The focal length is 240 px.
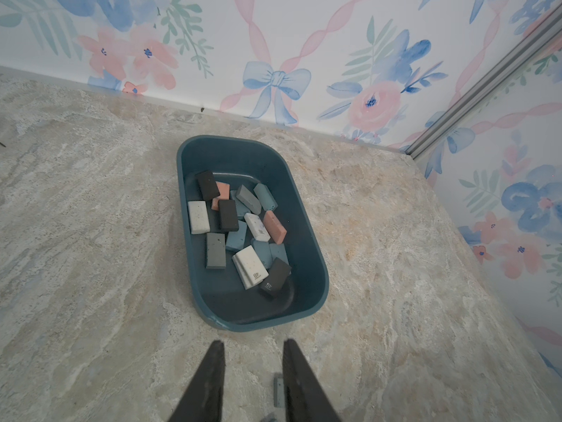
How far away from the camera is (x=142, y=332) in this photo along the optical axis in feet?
0.754

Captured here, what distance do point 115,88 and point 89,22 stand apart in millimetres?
93

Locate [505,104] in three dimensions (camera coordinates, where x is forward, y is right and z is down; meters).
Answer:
(0.628, 0.526, -0.237)

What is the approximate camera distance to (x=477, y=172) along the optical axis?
664 mm

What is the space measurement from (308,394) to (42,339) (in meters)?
0.266

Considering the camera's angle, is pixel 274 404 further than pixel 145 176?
No

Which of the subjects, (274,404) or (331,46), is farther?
(331,46)

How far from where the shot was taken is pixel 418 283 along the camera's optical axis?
463 mm

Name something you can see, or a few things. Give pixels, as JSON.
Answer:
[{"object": "small grey eraser", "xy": [279, 392]}]

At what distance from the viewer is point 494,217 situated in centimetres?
63.2

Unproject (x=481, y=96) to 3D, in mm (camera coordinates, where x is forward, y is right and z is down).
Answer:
(649, 490, -264)

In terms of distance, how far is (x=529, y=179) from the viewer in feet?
1.920

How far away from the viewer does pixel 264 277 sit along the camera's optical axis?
0.980 ft

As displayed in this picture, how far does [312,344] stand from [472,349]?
0.313 m

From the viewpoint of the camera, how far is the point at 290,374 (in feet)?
0.259

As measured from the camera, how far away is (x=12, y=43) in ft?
1.017

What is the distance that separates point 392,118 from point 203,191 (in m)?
0.563

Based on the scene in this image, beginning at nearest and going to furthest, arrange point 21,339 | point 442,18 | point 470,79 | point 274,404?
point 21,339 < point 274,404 < point 442,18 < point 470,79
